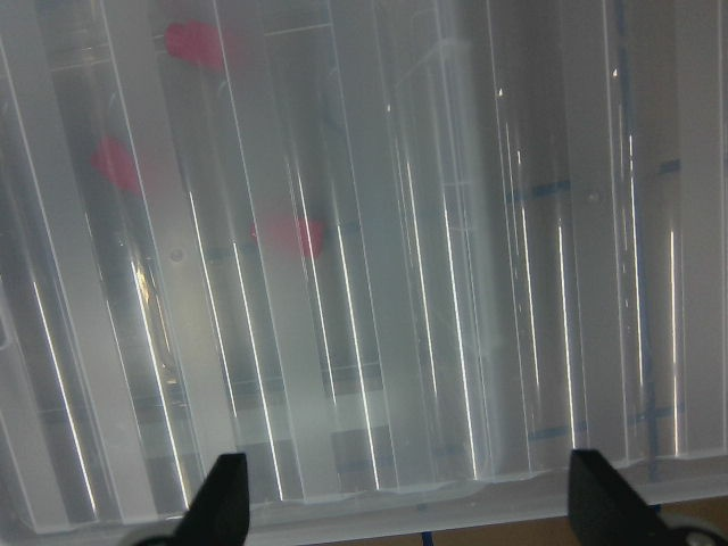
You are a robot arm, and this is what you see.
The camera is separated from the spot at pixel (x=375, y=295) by 0.324 m.
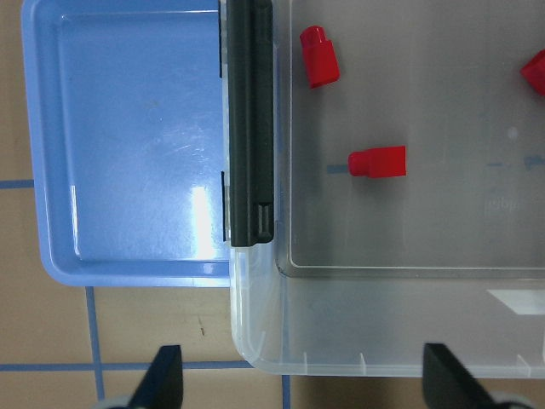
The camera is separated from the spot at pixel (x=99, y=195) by 0.469 m.
